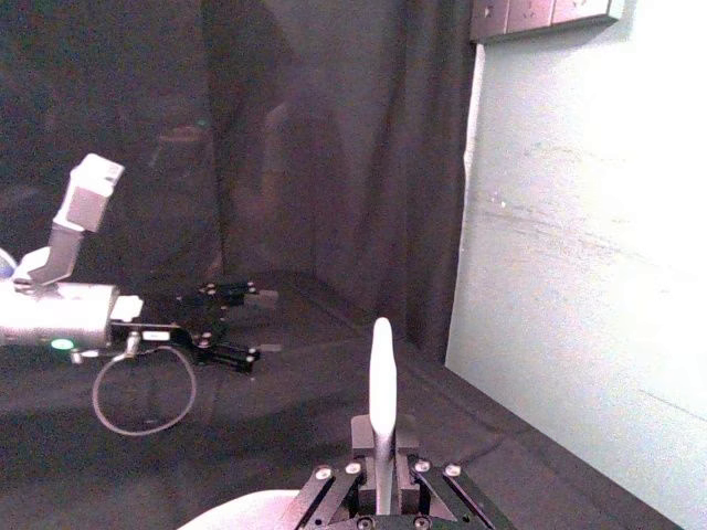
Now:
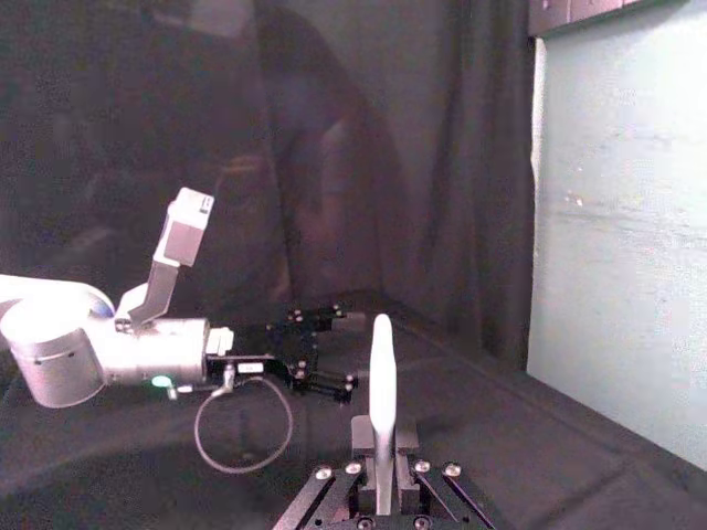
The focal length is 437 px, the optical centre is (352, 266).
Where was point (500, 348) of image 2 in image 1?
[423, 336]
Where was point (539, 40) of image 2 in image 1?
[480, 46]
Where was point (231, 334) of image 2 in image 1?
[140, 302]
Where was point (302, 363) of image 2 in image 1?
[207, 334]
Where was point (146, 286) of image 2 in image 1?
[48, 248]
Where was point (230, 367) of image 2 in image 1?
[135, 333]
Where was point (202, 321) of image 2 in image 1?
[110, 288]
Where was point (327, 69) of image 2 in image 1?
[274, 47]
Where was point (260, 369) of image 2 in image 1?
[165, 337]
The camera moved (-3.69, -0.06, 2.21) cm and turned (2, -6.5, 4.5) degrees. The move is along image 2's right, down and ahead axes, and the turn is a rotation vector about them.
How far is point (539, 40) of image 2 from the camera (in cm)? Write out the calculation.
In image 1: (480, 46)
Lens distortion: small
Corrected for the turn = (480, 46) rotated by (-2, 6.5, -4.5) degrees = (515, 45)
Shift in x = 515 − 539 = -24 px
Pixels from centre = 515 − 352 = 163 px
Depth = (focal length × move right − pixels from centre × move ahead) / shift = (437 × (-3.69) − 163 × 2.21) / (-24) = (-1612.53 − 360.23) / (-24) = -1972.76 / (-24) = 82.2 cm
